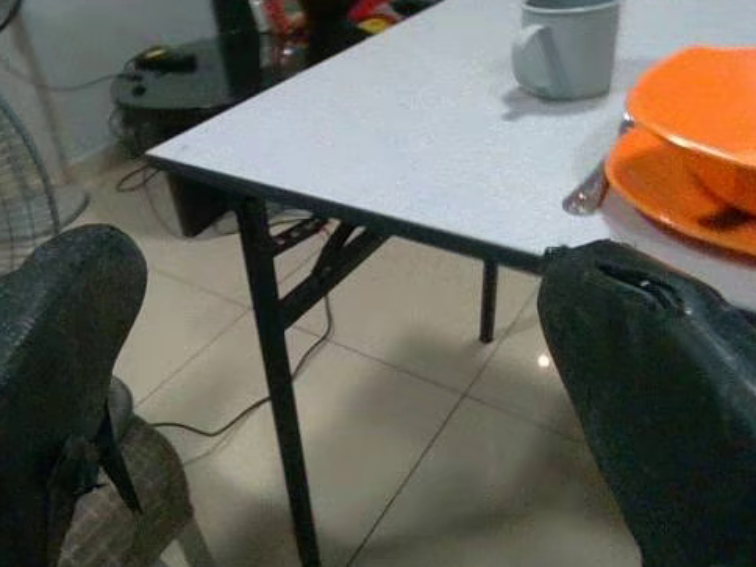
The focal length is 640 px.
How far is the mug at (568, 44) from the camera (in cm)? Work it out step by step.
Physical size ≈ 7.9 cm
Opposite edges: (514, 44), (614, 44)
Apparent size = 614 − 514 = 100 px
Distance from the camera = focal length × physical size / apparent size = 640 × 7.9 / 100 = 50.6 cm
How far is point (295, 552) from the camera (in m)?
0.900
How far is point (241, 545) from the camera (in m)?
0.925
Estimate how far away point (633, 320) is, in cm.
7.4
